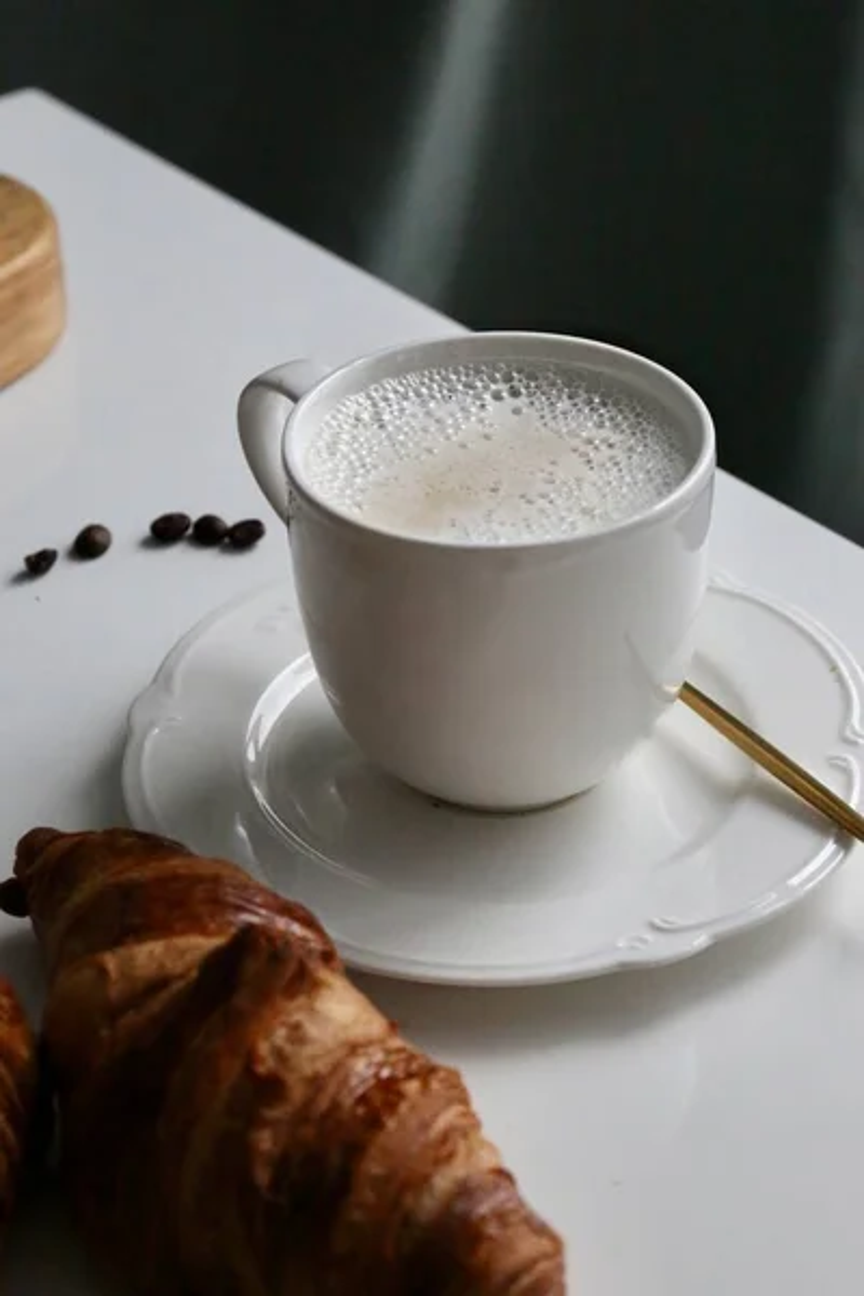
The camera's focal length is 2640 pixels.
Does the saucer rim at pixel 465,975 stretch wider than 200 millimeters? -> no
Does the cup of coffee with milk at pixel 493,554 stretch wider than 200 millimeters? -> no
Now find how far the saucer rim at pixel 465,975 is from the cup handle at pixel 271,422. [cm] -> About 14.5 centimeters apart.
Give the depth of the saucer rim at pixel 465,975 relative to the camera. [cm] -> The depth is 51.8 centimeters.
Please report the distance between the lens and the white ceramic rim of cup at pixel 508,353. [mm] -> About 593 millimeters.
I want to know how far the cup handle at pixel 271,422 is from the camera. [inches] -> Roughly 23.4 inches.
